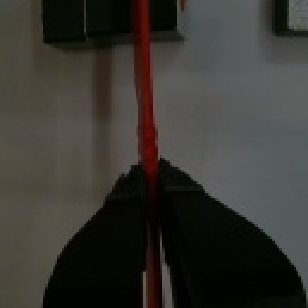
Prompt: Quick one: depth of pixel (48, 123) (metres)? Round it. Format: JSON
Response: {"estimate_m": 0.21}

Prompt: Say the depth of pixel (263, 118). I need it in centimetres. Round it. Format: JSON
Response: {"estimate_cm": 21}

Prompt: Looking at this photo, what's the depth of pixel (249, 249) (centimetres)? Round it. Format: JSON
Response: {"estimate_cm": 8}

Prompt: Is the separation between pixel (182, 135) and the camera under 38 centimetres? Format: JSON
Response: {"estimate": true}

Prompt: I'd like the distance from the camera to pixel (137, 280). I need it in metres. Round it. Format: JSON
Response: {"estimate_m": 0.08}

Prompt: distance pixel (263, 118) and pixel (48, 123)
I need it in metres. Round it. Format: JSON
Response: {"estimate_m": 0.12}

